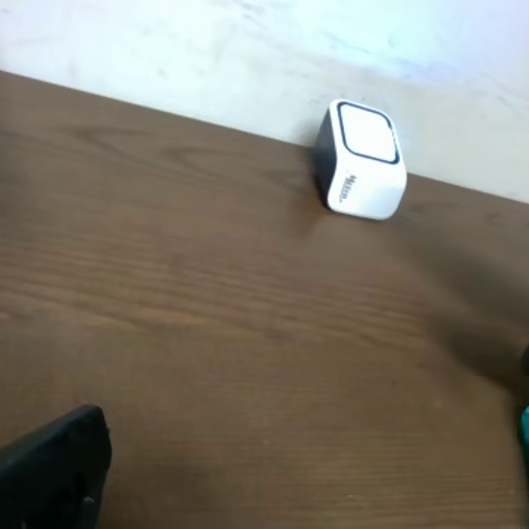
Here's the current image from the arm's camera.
Query: Can you tell how far the white barcode scanner is from the camera?
Result: 50.9 cm
Query: In this image, is the white barcode scanner narrower than 4.8 cm?
Result: no
